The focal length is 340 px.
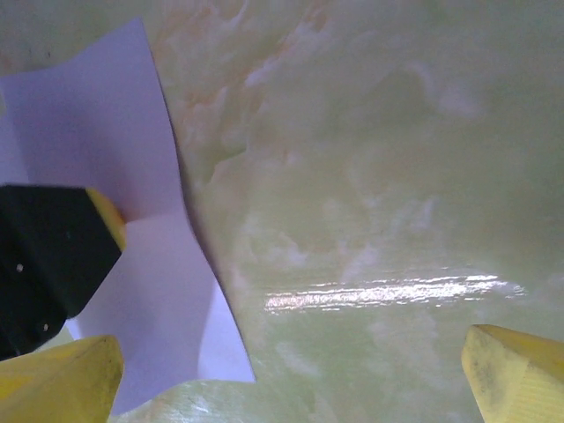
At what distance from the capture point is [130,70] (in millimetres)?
168

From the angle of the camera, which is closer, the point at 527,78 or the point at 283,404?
the point at 527,78

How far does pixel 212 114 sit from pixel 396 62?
81 millimetres

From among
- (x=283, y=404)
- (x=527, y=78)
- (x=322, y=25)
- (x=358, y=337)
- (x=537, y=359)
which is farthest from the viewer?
(x=283, y=404)

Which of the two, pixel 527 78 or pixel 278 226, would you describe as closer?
pixel 527 78

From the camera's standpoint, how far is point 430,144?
0.121 metres

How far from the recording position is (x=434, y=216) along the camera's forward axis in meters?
0.127

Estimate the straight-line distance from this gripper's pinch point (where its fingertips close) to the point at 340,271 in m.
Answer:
0.062

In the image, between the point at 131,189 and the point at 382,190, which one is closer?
the point at 382,190

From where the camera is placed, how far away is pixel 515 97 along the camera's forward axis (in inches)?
4.21

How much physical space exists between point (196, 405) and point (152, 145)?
165 millimetres

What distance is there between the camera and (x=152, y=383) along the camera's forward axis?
23.3 centimetres

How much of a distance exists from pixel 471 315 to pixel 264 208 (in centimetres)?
9.5

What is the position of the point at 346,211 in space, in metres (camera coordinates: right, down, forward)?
(0.026, 0.000, 0.141)

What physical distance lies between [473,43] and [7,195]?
17.3cm

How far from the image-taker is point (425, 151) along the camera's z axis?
122 millimetres

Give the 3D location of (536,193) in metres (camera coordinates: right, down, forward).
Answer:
(0.083, -0.006, 0.111)

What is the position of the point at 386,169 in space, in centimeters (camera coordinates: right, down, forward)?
(3.9, -1.6, 13.0)

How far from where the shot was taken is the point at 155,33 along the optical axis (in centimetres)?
15.7

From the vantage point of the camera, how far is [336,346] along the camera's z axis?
0.528 ft

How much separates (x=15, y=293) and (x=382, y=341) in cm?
14.8

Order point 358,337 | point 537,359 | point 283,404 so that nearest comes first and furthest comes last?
point 537,359 < point 358,337 < point 283,404

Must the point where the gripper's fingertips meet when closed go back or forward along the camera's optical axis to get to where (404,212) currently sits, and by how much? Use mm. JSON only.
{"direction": "forward", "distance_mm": 38}

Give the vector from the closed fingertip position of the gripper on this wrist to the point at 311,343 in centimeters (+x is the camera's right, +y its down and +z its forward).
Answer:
(1.1, 2.7, 7.4)

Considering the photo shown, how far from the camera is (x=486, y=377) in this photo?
83 millimetres

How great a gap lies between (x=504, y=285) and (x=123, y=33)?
19.8 cm

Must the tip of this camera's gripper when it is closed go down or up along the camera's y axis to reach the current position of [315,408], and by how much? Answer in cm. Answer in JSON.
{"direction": "down", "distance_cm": 6.5}
